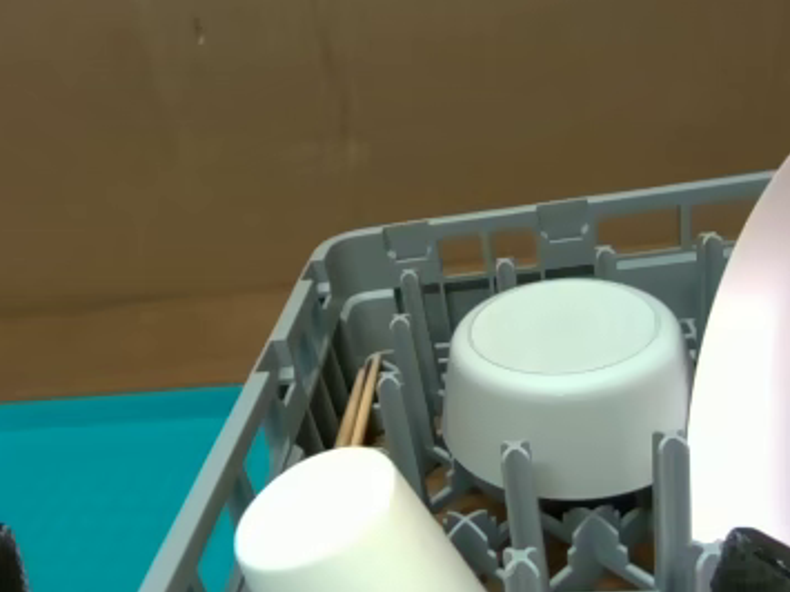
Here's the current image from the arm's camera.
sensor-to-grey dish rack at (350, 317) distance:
46.0 centimeters
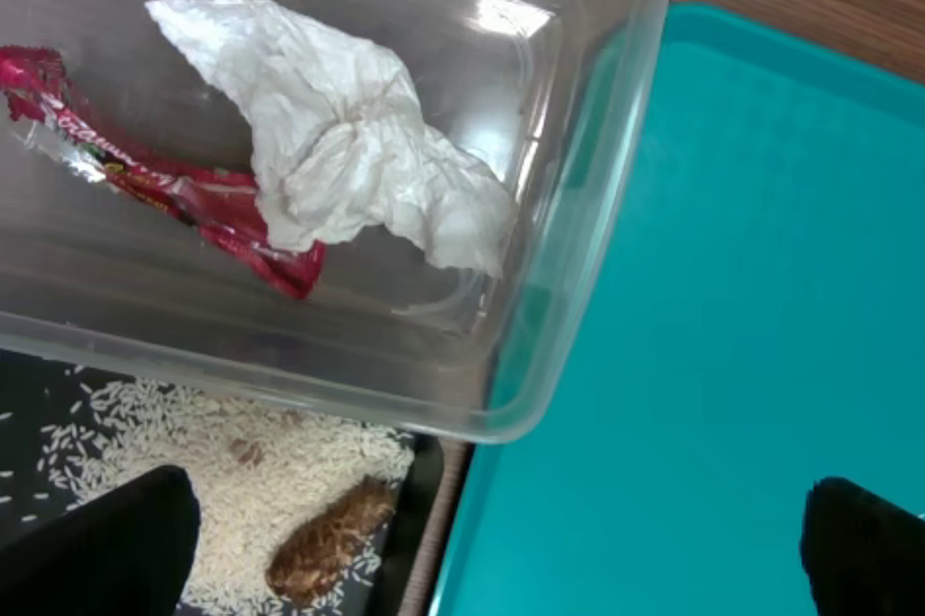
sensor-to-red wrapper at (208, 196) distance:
25.5 centimeters
